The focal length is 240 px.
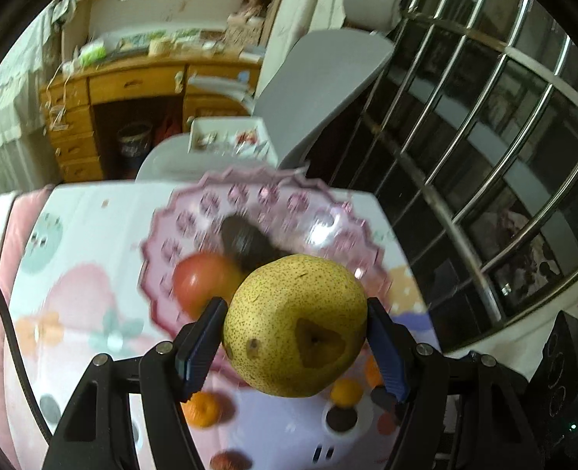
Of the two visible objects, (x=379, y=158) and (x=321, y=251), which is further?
(x=379, y=158)

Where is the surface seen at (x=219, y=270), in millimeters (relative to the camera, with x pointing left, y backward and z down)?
(57, -190, 29)

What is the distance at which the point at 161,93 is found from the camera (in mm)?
791

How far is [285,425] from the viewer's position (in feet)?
0.62

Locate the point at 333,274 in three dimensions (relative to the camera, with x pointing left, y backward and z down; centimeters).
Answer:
(-1.9, -9.9, 1.7)

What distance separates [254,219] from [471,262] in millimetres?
397

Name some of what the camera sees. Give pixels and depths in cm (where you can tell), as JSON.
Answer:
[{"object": "yellow speckled pear", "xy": [295, 324], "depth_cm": 8.6}, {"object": "grey chair", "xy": [316, 90], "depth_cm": 46.4}, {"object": "red apple", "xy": [200, 284], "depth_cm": 18.1}, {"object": "pink glass fruit plate", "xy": [324, 218]}, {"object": "small red-brown fruit", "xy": [225, 463]}, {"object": "wooden desk", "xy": [119, 94], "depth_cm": 71.3}]

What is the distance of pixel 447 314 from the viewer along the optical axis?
39.9 cm

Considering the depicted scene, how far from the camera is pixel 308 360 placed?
85mm

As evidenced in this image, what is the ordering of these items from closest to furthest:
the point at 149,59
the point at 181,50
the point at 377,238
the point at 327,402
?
the point at 327,402
the point at 377,238
the point at 149,59
the point at 181,50

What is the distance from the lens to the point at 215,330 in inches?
3.64

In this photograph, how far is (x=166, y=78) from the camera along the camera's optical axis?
74.5 cm

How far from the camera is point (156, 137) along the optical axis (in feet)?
3.88

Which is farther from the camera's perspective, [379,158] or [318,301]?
[379,158]

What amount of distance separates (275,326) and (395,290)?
0.996ft

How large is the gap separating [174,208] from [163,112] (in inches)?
53.00

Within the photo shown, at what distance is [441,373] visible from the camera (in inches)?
2.16

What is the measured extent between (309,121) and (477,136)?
1.166 feet
